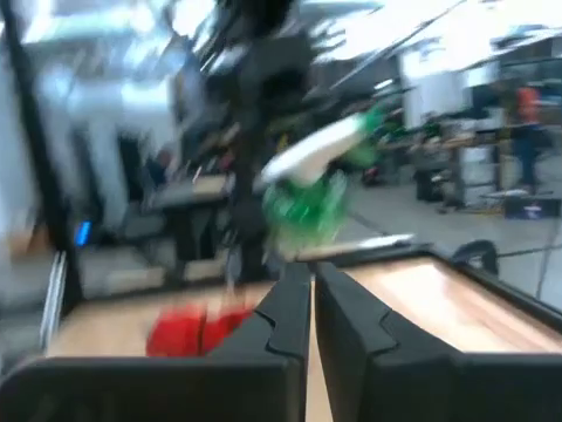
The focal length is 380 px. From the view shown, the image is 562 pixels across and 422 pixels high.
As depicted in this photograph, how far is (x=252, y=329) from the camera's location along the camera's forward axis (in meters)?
0.066

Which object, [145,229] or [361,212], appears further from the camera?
[361,212]

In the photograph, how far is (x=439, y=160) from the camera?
516.3 centimetres

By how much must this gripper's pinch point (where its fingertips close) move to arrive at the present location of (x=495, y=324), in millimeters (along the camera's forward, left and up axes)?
(395, -278, -131)

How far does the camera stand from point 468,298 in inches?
23.03

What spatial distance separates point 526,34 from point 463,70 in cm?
84.0

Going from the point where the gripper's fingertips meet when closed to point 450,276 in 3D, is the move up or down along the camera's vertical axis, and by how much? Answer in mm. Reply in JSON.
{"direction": "down", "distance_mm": 97}

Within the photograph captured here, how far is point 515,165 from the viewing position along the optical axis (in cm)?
440.8

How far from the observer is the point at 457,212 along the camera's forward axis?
4626mm

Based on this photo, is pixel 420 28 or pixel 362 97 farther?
pixel 420 28

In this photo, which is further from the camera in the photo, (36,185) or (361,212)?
(361,212)

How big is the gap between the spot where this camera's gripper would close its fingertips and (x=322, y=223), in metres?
0.263

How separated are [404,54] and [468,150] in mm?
1547

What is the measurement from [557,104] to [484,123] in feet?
4.581

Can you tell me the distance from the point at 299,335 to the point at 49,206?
772 millimetres

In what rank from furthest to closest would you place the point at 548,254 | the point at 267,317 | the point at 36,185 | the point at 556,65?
the point at 556,65
the point at 548,254
the point at 36,185
the point at 267,317

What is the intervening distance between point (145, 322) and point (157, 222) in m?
0.646

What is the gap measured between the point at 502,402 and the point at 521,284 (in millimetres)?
3027

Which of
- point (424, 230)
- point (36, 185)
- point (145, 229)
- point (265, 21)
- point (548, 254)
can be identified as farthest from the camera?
point (424, 230)

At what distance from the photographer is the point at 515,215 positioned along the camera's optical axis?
13.531ft

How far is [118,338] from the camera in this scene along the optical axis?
59.3 centimetres

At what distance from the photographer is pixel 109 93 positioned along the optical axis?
434.5 centimetres

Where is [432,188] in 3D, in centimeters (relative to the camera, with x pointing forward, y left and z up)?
(528.1, -210.6, 31.6)

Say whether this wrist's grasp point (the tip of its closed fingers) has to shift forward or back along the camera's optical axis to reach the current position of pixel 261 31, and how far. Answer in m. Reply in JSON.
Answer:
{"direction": "forward", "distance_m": 0.254}

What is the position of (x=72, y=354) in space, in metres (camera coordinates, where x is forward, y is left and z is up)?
(0.559, 0.314, -0.215)

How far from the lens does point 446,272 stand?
2.276 ft

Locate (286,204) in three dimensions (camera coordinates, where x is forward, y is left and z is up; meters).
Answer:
(0.363, -0.005, 0.006)
